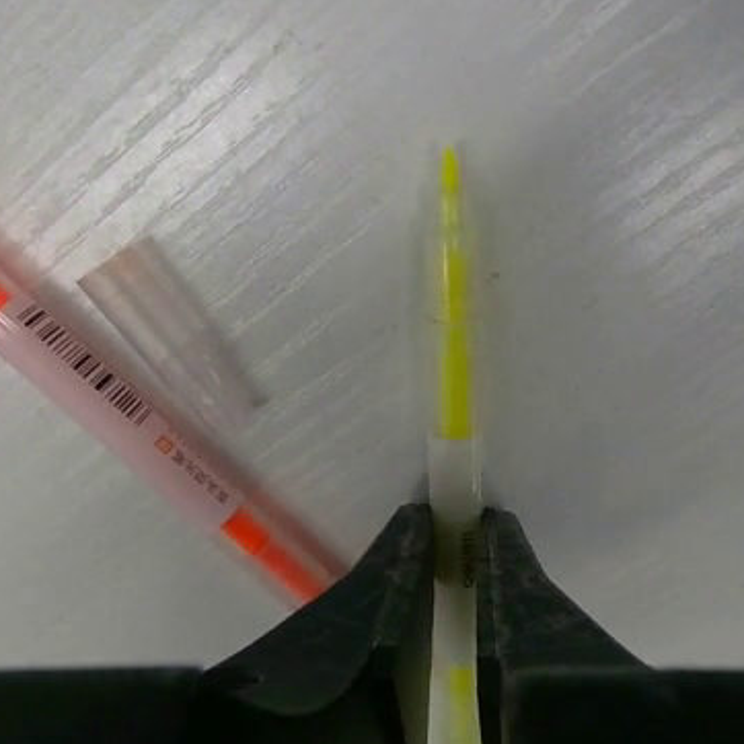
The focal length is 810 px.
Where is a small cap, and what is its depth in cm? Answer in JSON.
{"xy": [138, 290], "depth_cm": 12.9}
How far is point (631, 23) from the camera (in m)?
0.12
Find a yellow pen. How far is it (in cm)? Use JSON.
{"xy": [453, 428], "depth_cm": 14.2}
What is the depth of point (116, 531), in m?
0.15
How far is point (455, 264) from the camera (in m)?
0.13
